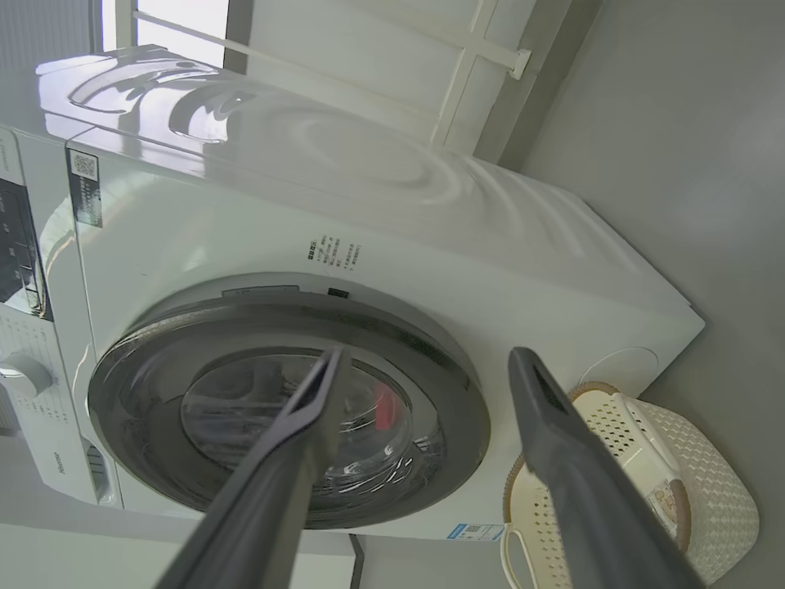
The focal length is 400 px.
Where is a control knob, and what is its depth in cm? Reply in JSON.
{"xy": [25, 376], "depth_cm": 43.5}
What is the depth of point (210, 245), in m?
0.36
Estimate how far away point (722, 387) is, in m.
0.45
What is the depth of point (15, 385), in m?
0.44
